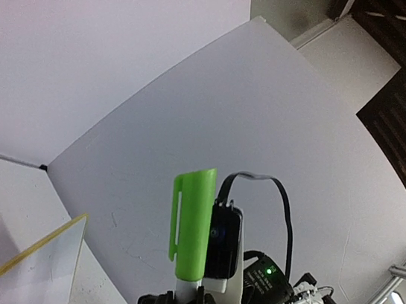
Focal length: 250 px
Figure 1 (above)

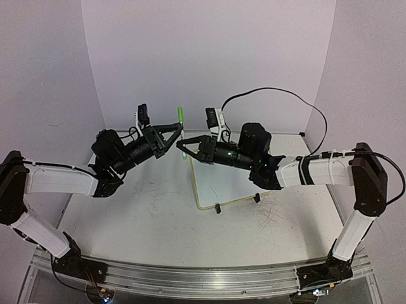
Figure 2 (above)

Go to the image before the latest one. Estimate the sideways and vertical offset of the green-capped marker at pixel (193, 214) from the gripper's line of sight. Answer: 0 cm right, 4 cm up
